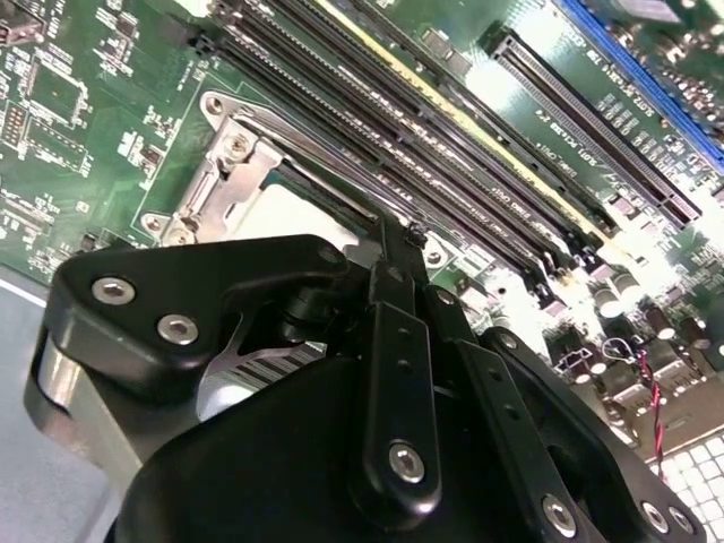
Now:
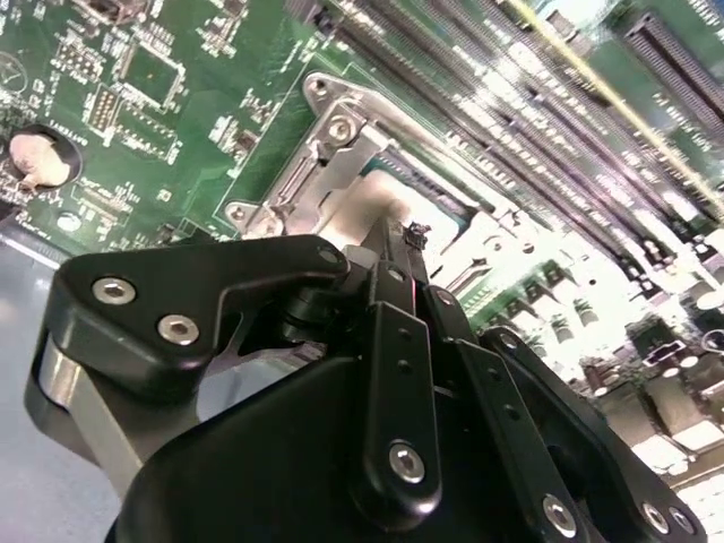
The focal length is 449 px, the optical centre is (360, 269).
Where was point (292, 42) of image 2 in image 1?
[185, 62]
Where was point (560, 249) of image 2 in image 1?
[466, 259]
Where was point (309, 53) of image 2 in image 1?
[202, 72]
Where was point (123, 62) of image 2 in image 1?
[28, 80]
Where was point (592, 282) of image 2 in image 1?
[501, 290]
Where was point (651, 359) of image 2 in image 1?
[561, 366]
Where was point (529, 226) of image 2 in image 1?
[432, 238]
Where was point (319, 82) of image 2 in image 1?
[215, 99]
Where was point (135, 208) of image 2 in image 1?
[56, 219]
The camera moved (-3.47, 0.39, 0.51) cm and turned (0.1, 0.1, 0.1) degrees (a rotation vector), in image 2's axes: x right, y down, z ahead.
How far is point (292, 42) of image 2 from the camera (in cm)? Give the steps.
Match in image 1: (185, 62)
Lens distortion: small
With the camera's turn undone = (185, 62) rotated by (-0.1, -0.1, -0.1) degrees = (184, 63)
Parallax in x = 184 - 292 = -108 px
Pixels from centre = 184 - 360 = -176 px
Depth = (focal length × move right - pixels from centre × move ahead) / parallax = (449 × (-3.47) - (-176) × 0.51) / (-108) = (-1558.03 - (-89.76)) / (-108) = -1468.27 / (-108) = 13.6 cm
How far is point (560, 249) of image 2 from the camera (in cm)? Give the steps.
Match in image 1: (466, 259)
Lens distortion: small
With the camera's turn undone = (466, 259) rotated by (-0.1, -0.1, -0.1) degrees = (465, 260)
Parallax in x = 465 - 560 = -95 px
Pixels from centre = 465 - 360 = 105 px
Depth = (focal length × move right - pixels from centre × move ahead) / parallax = (449 × (-3.47) - 105 × 0.51) / (-95) = (-1558.03 - 53.55) / (-95) = -1611.58 / (-95) = 17.0 cm
